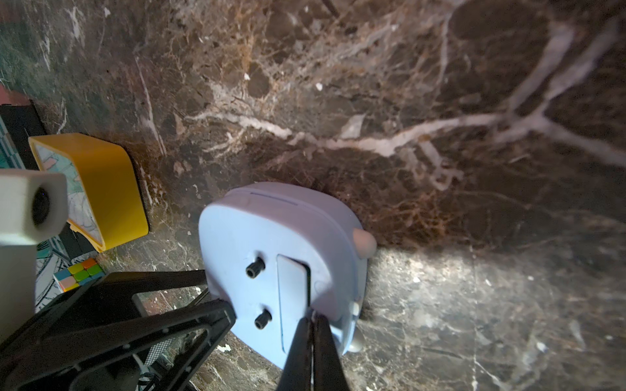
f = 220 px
(1) Is the camera more than 0.042 meters away from pixel 560,327? Yes or no?
Solution: yes
(2) I'd like the distance from the camera to pixel 504,27. In metres, please. No need to be exact. Reply in plain English.
Solution: Looking through the camera, pixel 504,27 is about 0.07 meters away.
(3) Is the gap between the camera and the battery cover seen at 292,294 smaller than 0.05 meters? Yes or no?
Solution: no
(4) What is the depth value of pixel 127,74, in metres? No need to be exact. Reply in plain English.
Solution: The picture puts pixel 127,74 at a depth of 0.18 meters.
(5) Tell me the distance from the viewpoint to pixel 465,72. In metres, please. No need to be exact. Reply in plain English.
Solution: The z-distance from the camera to pixel 465,72 is 0.08 meters.
(6) Say how far pixel 465,72 is from the battery cover seen at 292,294. In metres, please. No need to be exact. Reply in plain English.
Solution: In the real scene, pixel 465,72 and the battery cover seen at 292,294 are separated by 0.10 meters, point to point.
(7) By what amount is pixel 87,235 deeper than pixel 546,324, in metres? No need to be exact. Reply in plain English.
Solution: How much farther pixel 87,235 is than pixel 546,324 from the camera: 0.16 meters.
